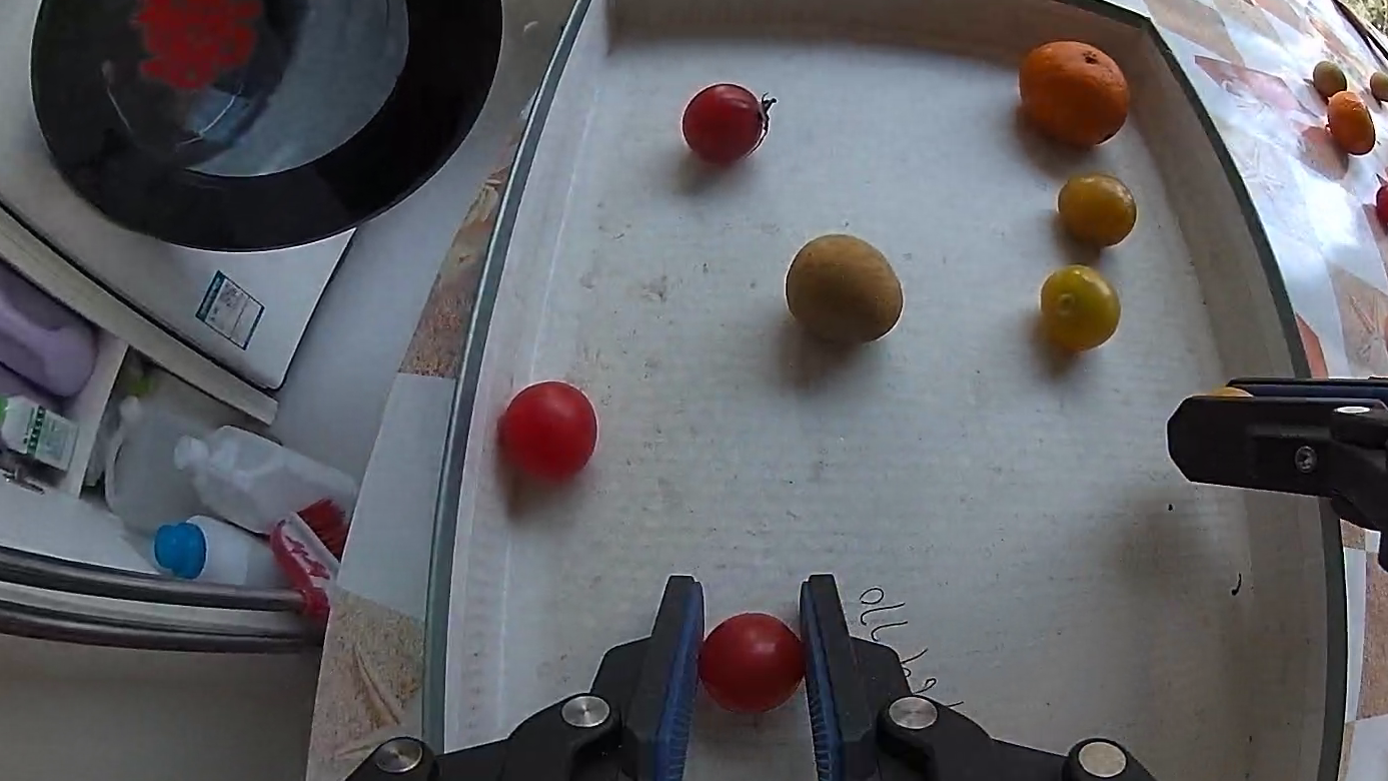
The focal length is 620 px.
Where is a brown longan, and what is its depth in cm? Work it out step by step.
Pixel: (843, 289)
Edges: (806, 243), (877, 338)
Apparent size = √((877 − 806)² + (338 − 243)²) = 119 px
Actual size ≈ 2.6 cm
Distance = focal length × actual size / apparent size = 620 × 2.6 / 119 = 13.5 cm
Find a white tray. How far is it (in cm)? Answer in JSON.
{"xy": [587, 312], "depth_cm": 15.2}
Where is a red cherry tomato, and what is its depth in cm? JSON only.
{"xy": [750, 662], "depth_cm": 10.9}
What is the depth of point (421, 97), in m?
0.441
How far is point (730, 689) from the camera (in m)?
0.110
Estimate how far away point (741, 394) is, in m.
0.144
